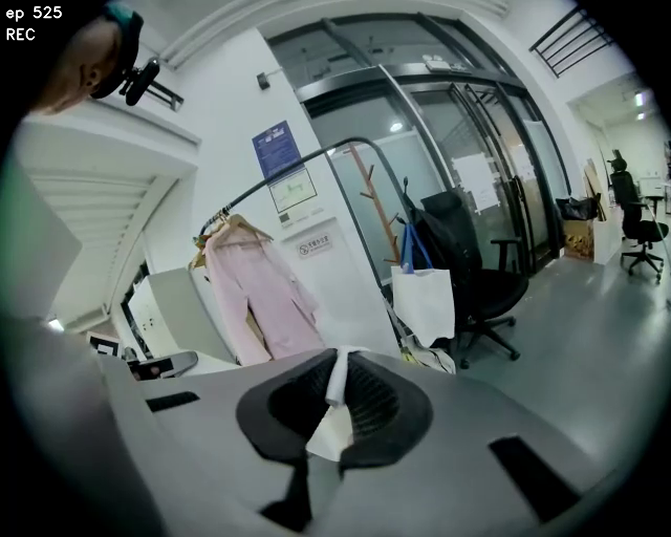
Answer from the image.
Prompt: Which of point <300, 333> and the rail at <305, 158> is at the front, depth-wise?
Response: the rail at <305, 158>

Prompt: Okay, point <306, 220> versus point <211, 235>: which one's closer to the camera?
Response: point <211, 235>

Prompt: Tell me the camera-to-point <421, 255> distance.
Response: around 57.5 centimeters

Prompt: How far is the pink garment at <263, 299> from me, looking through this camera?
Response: around 64.2 centimeters

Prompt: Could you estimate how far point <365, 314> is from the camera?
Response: around 114.2 centimeters

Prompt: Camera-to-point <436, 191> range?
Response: around 124.9 centimeters

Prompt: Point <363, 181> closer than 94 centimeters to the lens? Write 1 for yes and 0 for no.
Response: 0

